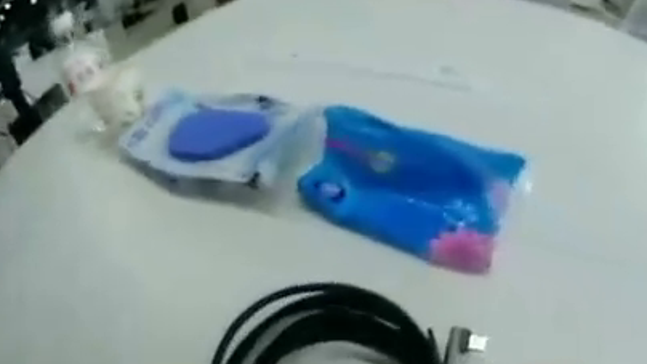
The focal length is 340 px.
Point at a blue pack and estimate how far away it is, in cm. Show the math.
Pixel: (425, 193)
Edges: (387, 243), (426, 132)
Size in the image = √((426 − 387)² + (243 − 132)²) = 118 px
Real size ≈ 7.1 cm
Distance from the camera = focal length × real size / size in the image = 340 × 7.1 / 118 = 20.5 cm
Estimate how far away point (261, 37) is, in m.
0.481
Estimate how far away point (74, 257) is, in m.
0.213
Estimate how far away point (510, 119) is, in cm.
27.3
